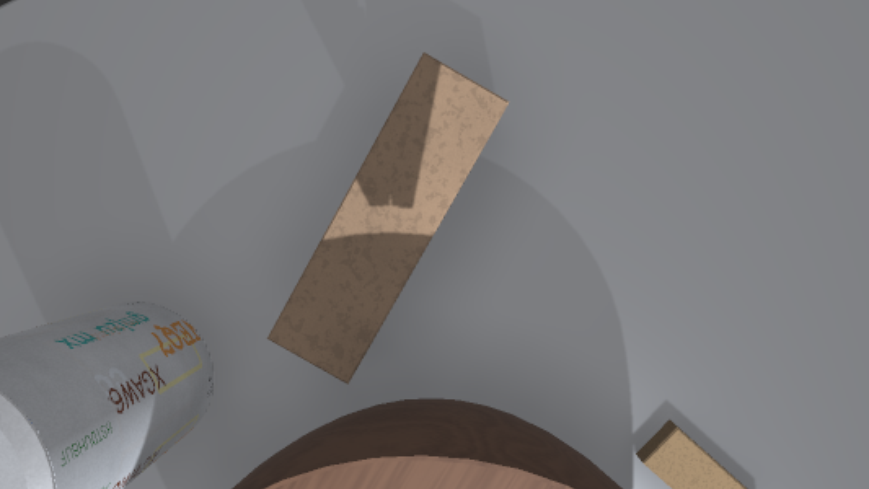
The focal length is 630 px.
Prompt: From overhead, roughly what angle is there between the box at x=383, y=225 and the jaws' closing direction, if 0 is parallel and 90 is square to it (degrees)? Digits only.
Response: 59

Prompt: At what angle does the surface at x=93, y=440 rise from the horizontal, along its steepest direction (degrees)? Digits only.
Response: 90

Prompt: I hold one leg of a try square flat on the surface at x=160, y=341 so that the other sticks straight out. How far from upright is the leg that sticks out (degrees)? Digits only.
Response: 90

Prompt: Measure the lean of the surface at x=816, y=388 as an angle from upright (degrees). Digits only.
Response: 90

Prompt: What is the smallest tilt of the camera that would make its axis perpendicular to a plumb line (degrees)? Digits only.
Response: 86

